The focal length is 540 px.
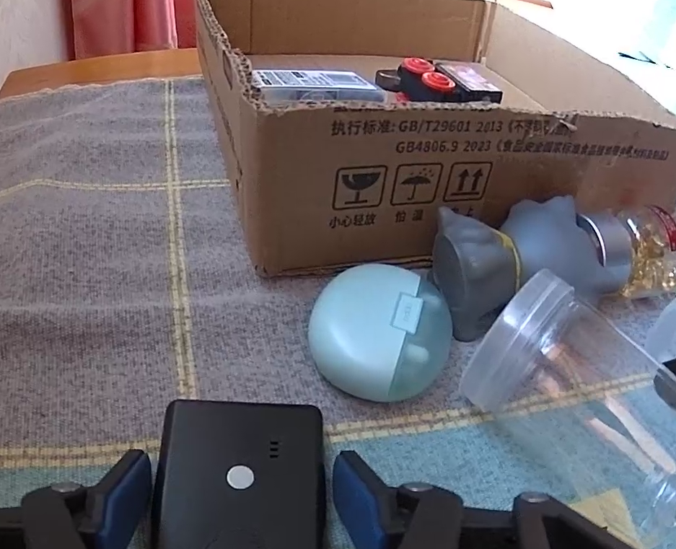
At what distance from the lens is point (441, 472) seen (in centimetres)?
16.7

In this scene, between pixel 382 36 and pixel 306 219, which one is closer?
pixel 306 219

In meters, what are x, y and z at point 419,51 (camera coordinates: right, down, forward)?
(0.075, -0.191, 0.432)

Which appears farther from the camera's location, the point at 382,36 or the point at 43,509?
the point at 382,36

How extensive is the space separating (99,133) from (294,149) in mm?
172

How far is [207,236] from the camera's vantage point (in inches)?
9.33

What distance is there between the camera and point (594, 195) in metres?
0.245

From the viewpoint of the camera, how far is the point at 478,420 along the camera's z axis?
0.606 feet

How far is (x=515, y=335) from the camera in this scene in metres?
0.157

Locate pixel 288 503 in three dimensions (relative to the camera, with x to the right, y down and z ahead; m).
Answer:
(-0.012, 0.061, 0.134)

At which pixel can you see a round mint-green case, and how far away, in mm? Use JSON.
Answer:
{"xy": [384, 335], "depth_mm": 179}

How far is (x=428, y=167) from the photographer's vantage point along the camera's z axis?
0.205 m

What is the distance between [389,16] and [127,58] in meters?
0.219

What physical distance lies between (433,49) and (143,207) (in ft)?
1.009

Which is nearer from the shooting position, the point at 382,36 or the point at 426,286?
the point at 426,286

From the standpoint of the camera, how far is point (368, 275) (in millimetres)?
201

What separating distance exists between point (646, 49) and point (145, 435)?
159.6 cm

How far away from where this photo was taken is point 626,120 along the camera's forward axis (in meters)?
0.218
